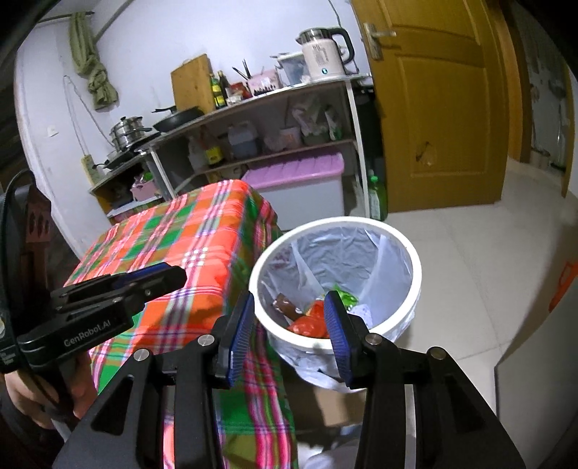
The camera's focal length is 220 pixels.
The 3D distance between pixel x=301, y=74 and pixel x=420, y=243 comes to 980 millimeters.
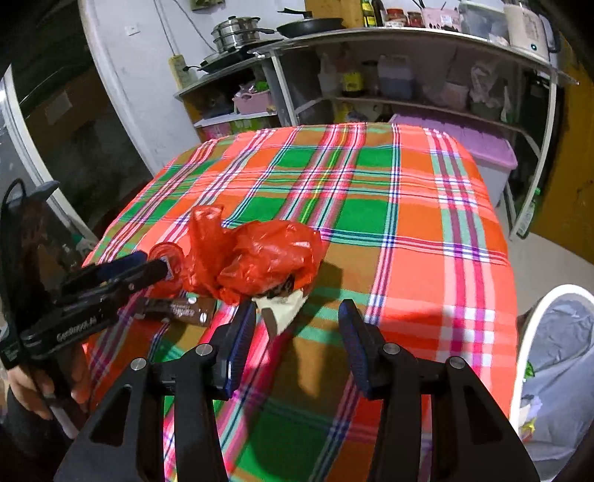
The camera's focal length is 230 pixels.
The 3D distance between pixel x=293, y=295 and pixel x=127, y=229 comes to 345 millimeters.
